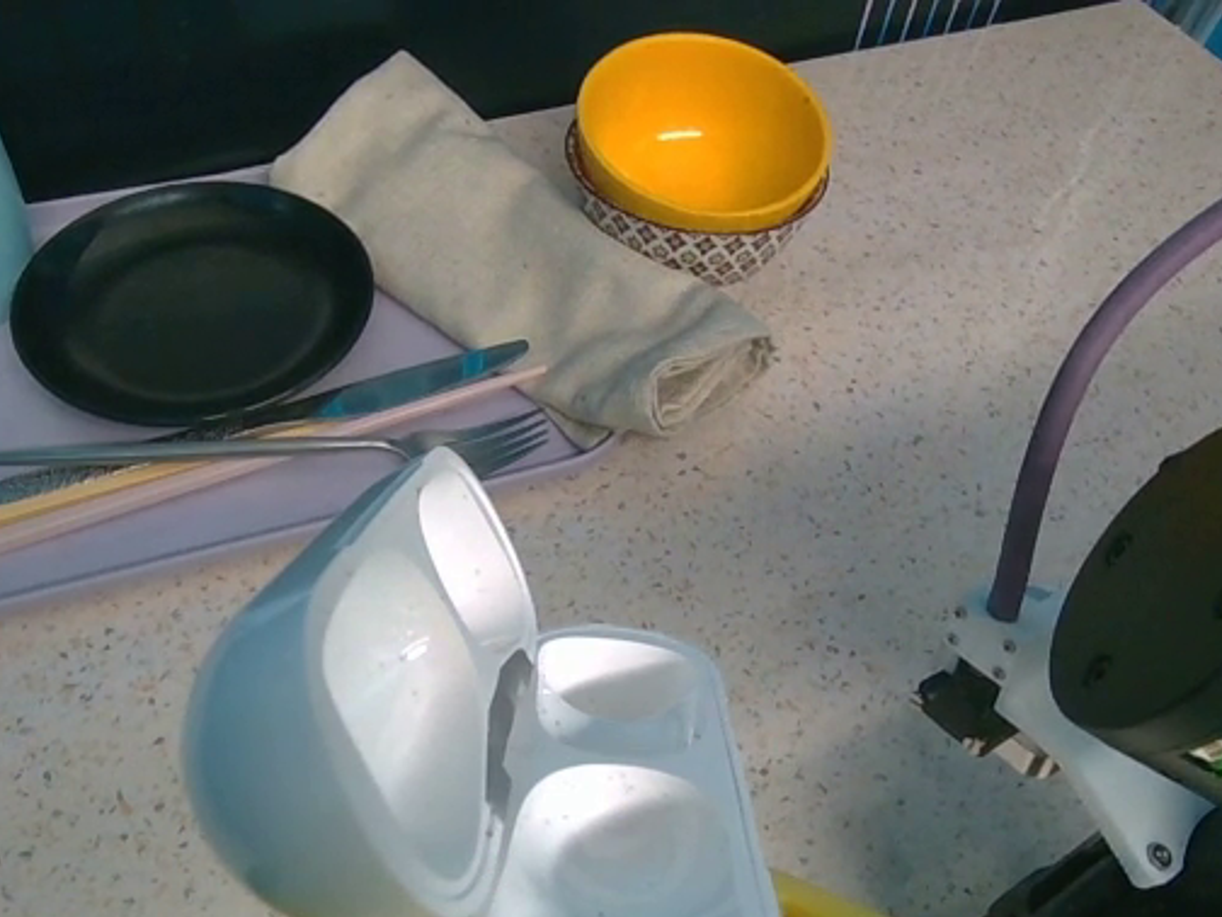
would the white charging case at (408, 762) travel farther from the camera or closer to it on its way to the yellow bowl at (706, 134)?
[A] closer
[B] farther
-> [B] farther
What is the camera-frame offset (left/right, up/down, forward/back) of the black plate at (192, 302) relative to the yellow bowl at (706, 134)?
[A] right by 23 centimetres; up by 9 centimetres; back by 3 centimetres
[B] left by 23 centimetres; down by 9 centimetres; back by 3 centimetres
[C] right by 23 centimetres; down by 9 centimetres; back by 3 centimetres
[D] left by 23 centimetres; up by 9 centimetres; back by 3 centimetres
-> [B] left by 23 centimetres; down by 9 centimetres; back by 3 centimetres
Does the black plate at (192, 302) have a width above 30 centimetres?
[A] Yes
[B] No
-> [B] No
In the image, to move the black plate at (192, 302) to the white charging case at (408, 762), is the direction down or up?
[A] down
[B] up
-> [A] down
